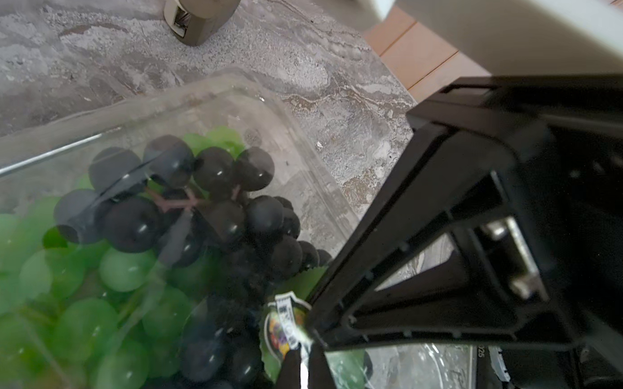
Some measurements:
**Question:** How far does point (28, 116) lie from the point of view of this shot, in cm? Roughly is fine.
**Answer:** Point (28, 116) lies at roughly 15 centimeters from the camera.

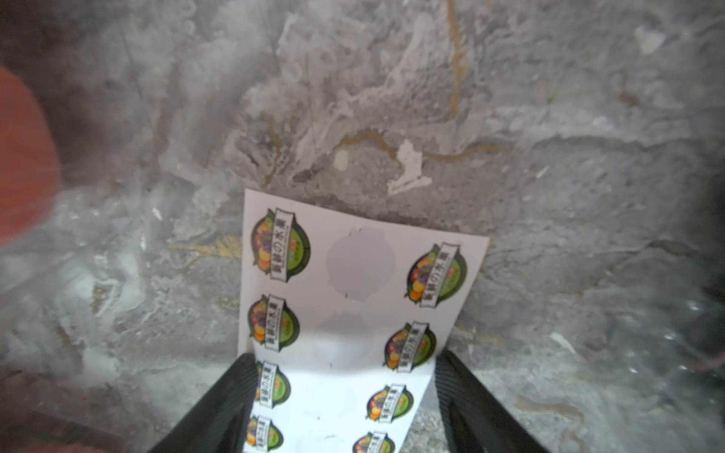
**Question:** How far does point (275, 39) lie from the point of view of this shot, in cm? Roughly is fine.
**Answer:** Point (275, 39) lies at roughly 6 centimeters from the camera.

